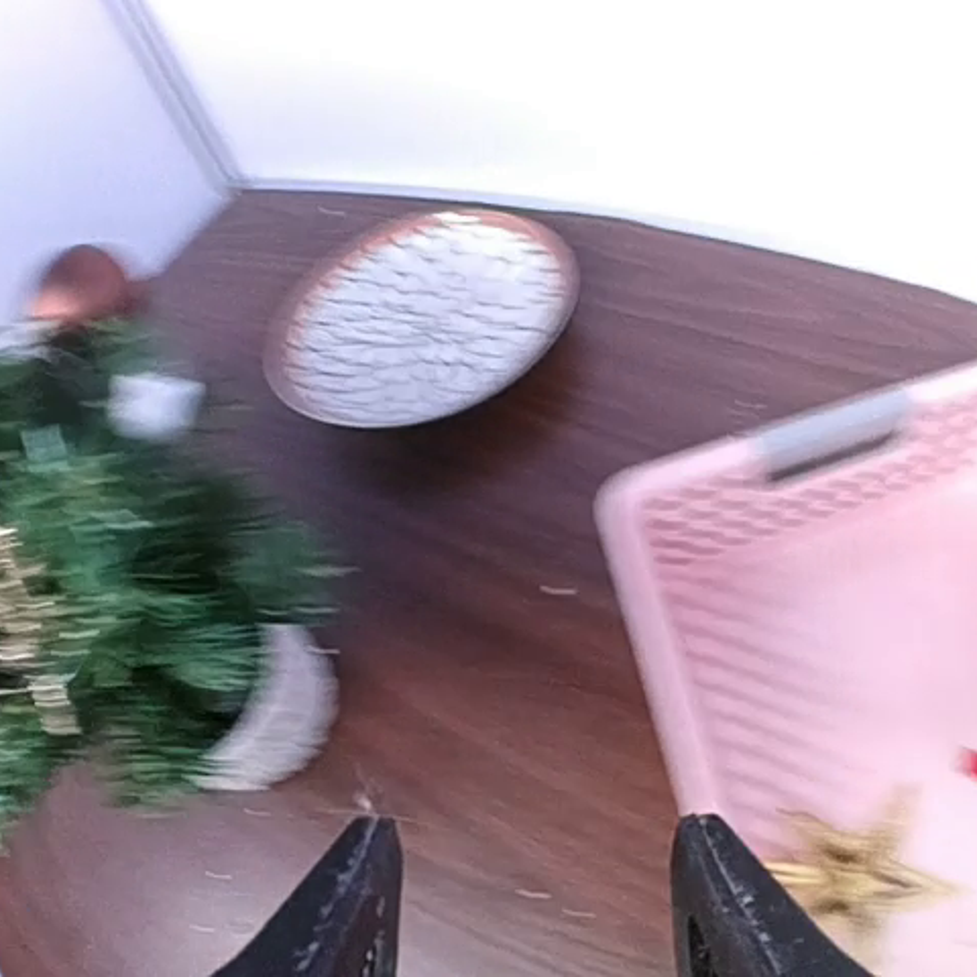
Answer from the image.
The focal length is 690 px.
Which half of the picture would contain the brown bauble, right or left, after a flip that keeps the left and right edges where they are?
Left
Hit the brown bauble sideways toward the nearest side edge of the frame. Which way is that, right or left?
Left
